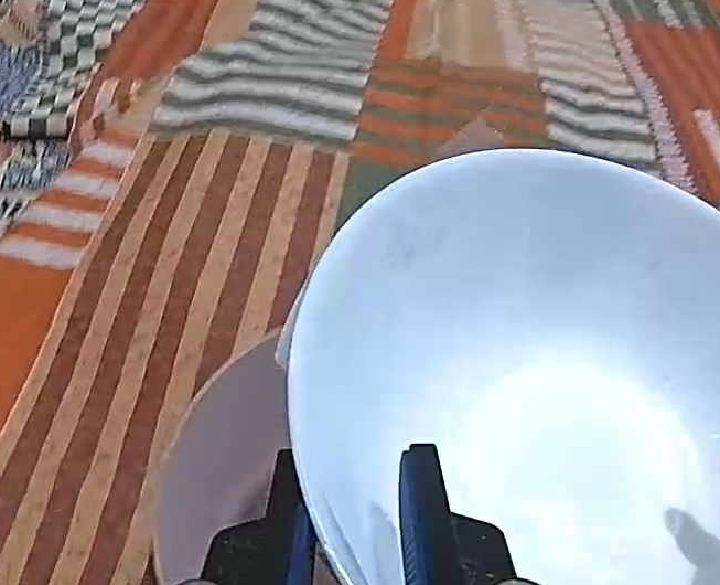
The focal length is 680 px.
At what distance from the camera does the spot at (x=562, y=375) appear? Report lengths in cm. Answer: ~16.8 cm
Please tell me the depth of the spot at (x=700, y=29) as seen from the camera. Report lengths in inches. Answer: ~22.0 in
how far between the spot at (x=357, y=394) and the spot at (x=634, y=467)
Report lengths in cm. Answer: ~7.9 cm
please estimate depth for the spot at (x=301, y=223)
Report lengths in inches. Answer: ~13.2 in
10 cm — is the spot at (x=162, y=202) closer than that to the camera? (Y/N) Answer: N
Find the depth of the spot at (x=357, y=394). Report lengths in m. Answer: ~0.133 m
